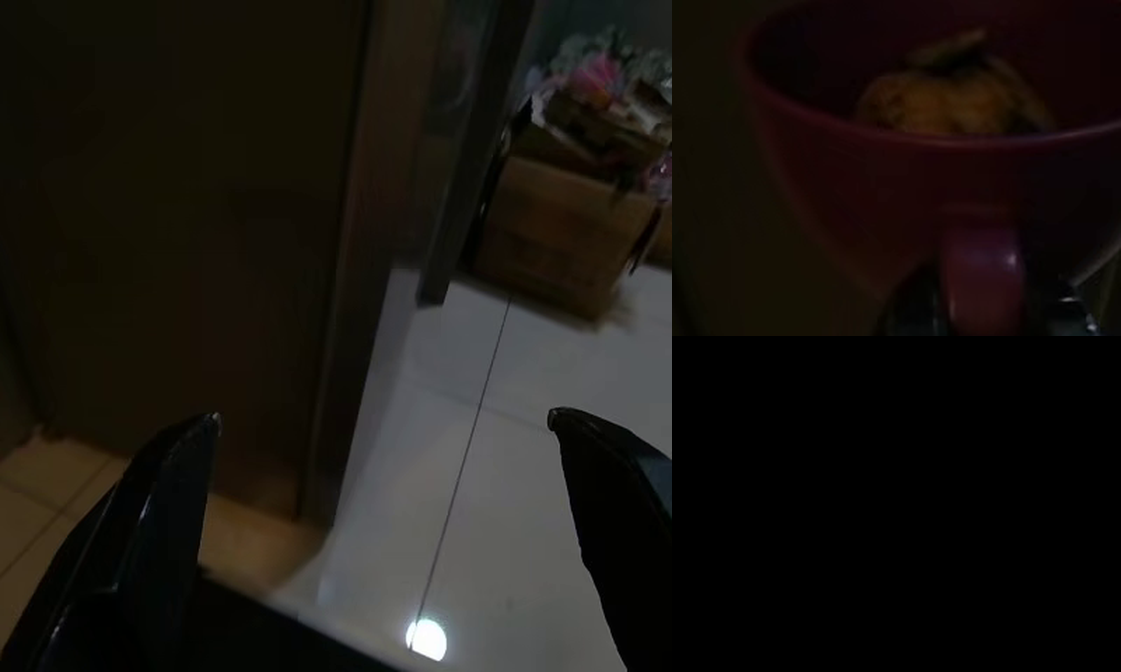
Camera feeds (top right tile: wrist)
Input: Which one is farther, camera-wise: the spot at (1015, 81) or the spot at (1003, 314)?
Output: spot at (1015, 81)
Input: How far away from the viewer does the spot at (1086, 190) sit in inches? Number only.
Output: 3.9
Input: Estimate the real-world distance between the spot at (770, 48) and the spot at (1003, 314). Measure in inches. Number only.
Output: 3.3
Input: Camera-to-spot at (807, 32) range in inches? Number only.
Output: 6.3
